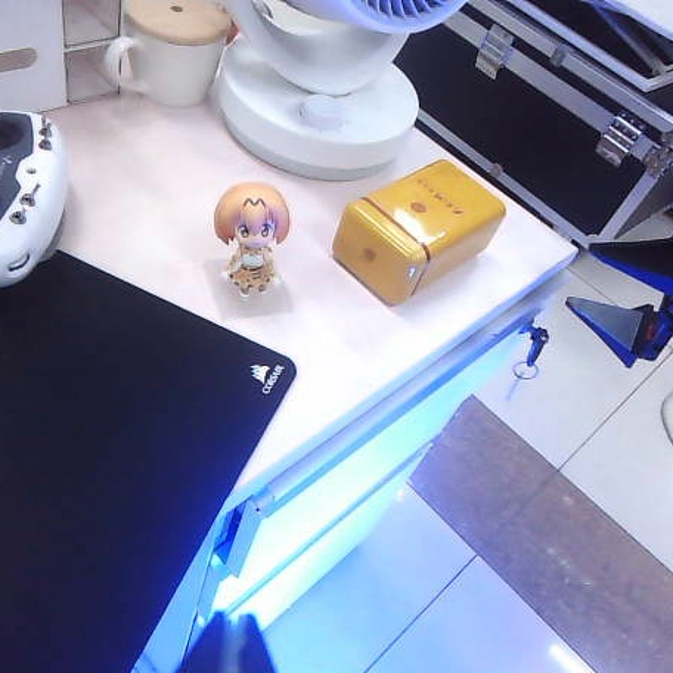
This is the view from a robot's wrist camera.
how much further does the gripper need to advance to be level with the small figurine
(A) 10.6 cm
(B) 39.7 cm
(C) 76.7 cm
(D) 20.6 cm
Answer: (B) 39.7 cm
